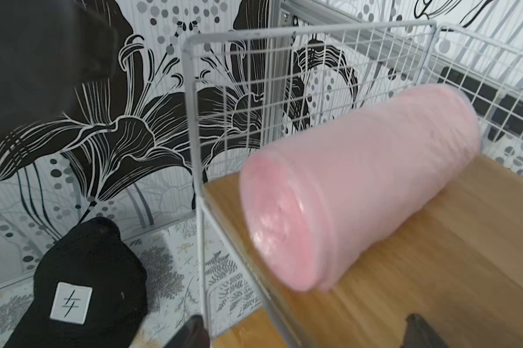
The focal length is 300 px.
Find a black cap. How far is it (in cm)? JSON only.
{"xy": [68, 343], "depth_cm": 42.2}
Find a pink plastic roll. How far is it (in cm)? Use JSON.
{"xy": [334, 185], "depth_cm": 10.0}
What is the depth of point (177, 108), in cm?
57.0
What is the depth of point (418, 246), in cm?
14.2
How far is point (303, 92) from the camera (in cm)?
61.6
